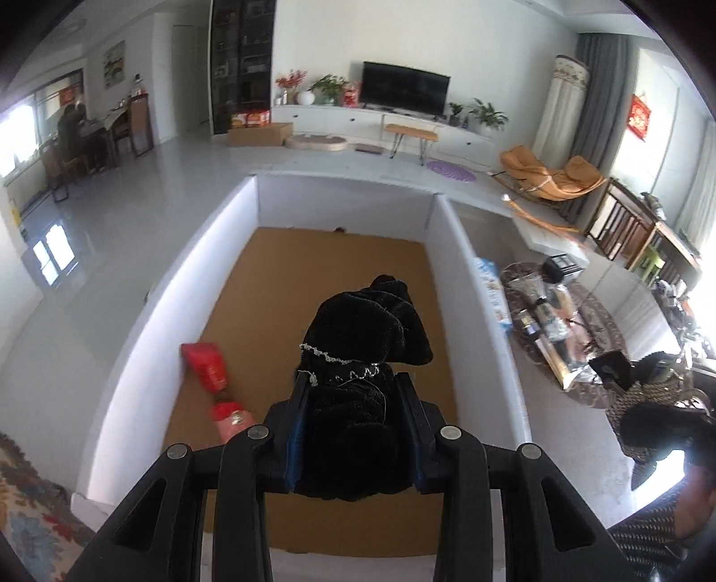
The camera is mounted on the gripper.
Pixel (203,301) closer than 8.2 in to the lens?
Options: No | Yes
No

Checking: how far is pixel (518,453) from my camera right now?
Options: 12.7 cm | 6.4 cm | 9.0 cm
6.4 cm

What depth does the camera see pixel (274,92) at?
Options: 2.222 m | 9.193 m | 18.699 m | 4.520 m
2.222 m

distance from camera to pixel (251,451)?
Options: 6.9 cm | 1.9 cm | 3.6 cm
6.9 cm

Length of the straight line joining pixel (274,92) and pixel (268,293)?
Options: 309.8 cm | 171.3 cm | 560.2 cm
309.8 cm

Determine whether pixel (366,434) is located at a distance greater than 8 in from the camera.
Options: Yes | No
No

